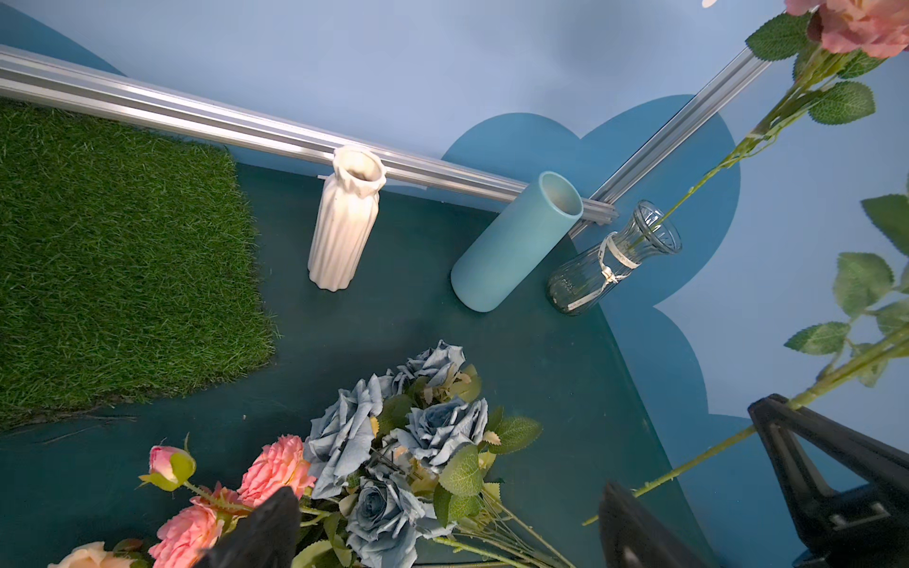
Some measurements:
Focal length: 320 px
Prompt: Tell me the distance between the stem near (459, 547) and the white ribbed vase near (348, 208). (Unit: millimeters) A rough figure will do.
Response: About 358 mm.

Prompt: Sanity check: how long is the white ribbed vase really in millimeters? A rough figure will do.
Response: About 169 mm.

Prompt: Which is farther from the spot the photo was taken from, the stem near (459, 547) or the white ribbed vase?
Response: The stem.

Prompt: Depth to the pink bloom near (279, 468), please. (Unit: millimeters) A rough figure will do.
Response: About 266 mm.

